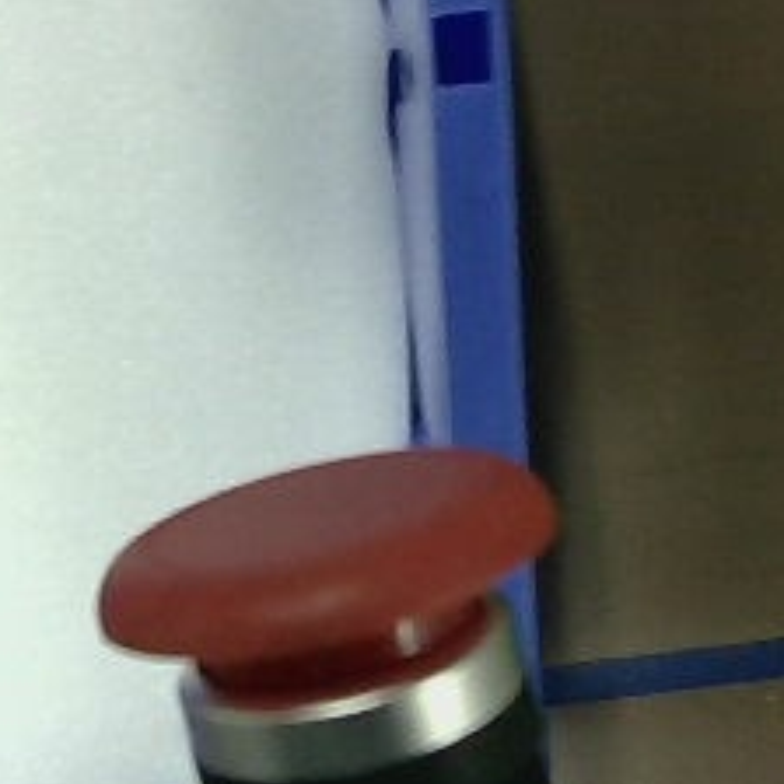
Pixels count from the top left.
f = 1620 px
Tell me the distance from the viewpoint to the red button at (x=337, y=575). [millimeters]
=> 124 millimeters
